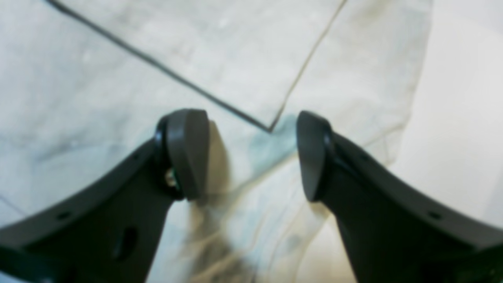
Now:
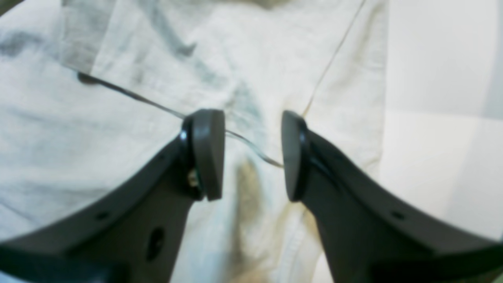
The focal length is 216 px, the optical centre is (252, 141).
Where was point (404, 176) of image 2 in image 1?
[489, 113]
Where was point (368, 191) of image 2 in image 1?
on the gripper
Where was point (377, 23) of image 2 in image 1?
out of view
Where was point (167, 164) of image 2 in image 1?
on the gripper
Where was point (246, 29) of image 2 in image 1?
out of view
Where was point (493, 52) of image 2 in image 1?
out of view
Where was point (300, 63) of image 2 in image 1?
out of view
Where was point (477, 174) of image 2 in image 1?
out of view
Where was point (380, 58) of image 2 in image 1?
out of view
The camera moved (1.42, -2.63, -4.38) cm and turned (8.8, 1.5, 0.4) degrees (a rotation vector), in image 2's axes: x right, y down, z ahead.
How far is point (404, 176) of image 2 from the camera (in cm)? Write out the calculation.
Match in image 1: (489, 113)
Lens distortion: too large to triangulate
Depth by eye ≈ 17.5 cm
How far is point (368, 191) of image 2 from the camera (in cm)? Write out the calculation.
Match in image 1: it moves with the camera, so can't triangulate
Depth by eye ≈ 6.3 cm
